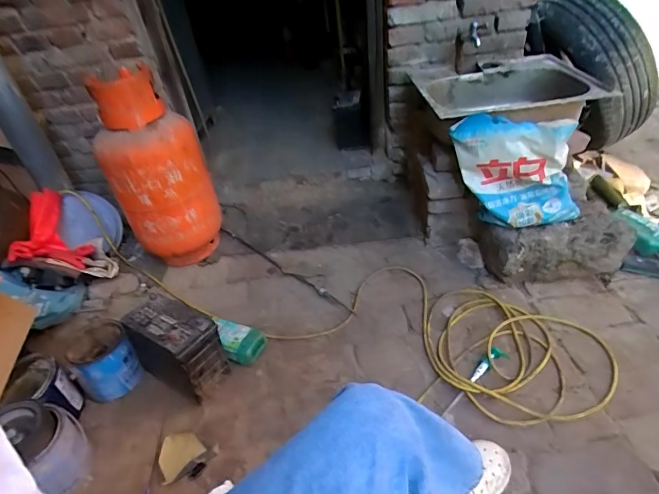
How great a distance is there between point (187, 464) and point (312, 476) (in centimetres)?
63.8

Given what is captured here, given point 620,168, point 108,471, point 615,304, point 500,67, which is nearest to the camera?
point 108,471

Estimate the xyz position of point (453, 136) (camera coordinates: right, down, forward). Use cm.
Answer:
(35.2, -31.3, 116.1)

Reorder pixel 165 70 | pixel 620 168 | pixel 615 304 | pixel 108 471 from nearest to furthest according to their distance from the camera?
pixel 108 471, pixel 615 304, pixel 620 168, pixel 165 70

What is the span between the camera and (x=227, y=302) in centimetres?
134.3

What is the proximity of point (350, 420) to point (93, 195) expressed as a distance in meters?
1.538

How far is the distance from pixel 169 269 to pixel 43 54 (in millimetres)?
929

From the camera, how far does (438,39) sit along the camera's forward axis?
130.1 cm

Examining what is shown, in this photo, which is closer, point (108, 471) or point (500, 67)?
point (108, 471)

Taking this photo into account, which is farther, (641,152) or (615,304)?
(641,152)

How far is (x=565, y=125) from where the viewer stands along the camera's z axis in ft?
3.370

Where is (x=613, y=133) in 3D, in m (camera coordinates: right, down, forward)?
(1.040, -0.416, 1.499)

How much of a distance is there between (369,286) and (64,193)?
118.6 cm

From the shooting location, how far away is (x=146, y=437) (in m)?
1.018

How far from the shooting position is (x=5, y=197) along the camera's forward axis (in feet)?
4.679

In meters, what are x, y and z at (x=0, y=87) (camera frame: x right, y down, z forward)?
(-1.092, -0.530, 1.358)

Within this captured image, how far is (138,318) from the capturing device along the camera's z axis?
3.324ft

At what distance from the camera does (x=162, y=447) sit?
95.2cm

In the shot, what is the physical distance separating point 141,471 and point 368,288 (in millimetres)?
756

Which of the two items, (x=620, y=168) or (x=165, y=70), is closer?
(x=620, y=168)

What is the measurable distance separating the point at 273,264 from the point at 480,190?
2.385 feet

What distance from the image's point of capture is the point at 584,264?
3.859ft

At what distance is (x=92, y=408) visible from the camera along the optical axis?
1.063 metres
